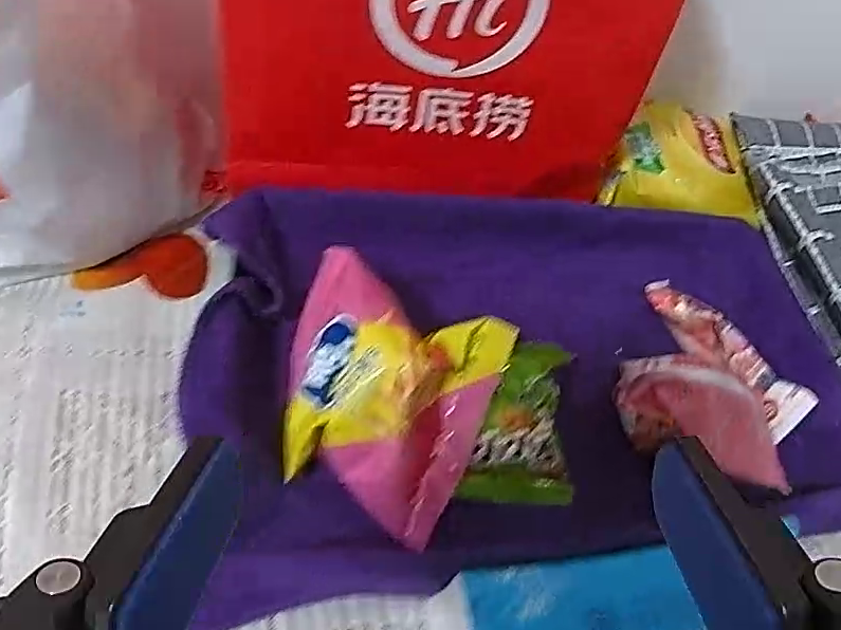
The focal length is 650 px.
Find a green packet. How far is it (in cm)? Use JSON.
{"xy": [516, 462], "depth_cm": 27.8}
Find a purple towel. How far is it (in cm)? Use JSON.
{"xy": [564, 271], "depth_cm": 38.7}
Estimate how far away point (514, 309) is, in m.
0.363
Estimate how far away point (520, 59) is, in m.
0.314
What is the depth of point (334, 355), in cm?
25.5
